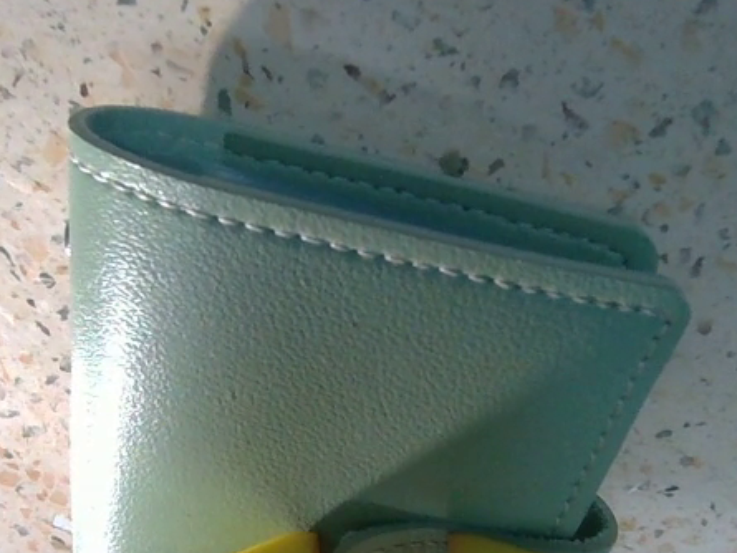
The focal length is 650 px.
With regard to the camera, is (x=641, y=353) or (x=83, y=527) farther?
(x=83, y=527)

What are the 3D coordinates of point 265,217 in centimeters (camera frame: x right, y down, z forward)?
(-1.1, -0.6, 6.9)

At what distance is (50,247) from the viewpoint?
0.324 ft

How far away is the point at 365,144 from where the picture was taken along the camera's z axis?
0.086 m

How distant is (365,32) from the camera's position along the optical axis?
81mm

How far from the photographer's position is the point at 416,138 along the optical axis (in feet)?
0.278

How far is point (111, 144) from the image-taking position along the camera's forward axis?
0.233 feet

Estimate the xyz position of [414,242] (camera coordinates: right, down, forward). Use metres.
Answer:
(0.005, -0.004, 0.070)

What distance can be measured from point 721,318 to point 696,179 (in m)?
0.020

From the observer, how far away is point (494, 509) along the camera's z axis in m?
0.083

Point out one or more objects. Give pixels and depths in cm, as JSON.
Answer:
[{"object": "card holder", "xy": [338, 403], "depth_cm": 7.8}]

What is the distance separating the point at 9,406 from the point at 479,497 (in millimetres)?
84

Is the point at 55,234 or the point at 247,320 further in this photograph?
the point at 55,234

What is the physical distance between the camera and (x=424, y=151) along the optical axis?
0.279 ft

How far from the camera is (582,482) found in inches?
3.23

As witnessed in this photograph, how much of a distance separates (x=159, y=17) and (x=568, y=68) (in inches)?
2.00

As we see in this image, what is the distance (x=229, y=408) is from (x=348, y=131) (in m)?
0.038
